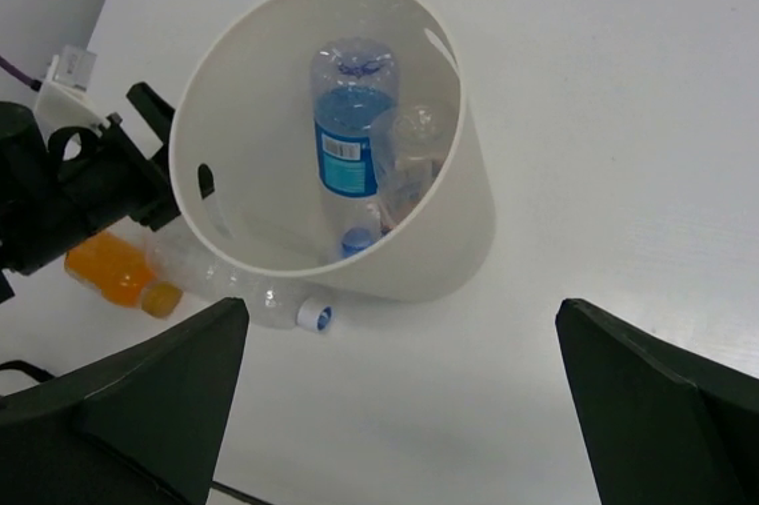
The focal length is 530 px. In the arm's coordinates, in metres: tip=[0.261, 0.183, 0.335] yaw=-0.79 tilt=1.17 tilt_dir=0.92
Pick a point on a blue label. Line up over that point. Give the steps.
Blue label: at (344, 161)
Spot straight below the gripper: (521, 362)
Offset right in the image ≈ -0.103 m
Offset up in the image ≈ 0.137 m
Image right, in the arm's axes = (cos(yaw), sin(yaw)) = (cos(-0.79), sin(-0.79)) = (0.704, -0.710)
Image up, in the arm's axes = (-sin(yaw), cos(yaw)) = (0.710, 0.704)
Move = offset right * image right + offset up * image up = -0.103 * (0.704, -0.710) + 0.137 * (0.710, 0.704) = (0.025, 0.170) m
Target = tip + move = (0.261, 0.183) + (0.025, 0.170) = (0.286, 0.353) m
Distance to move = sqrt(0.025^2 + 0.170^2) = 0.172 m
Lined up to begin with (within 0.02 m)? 0.172 >= 0.02, so no
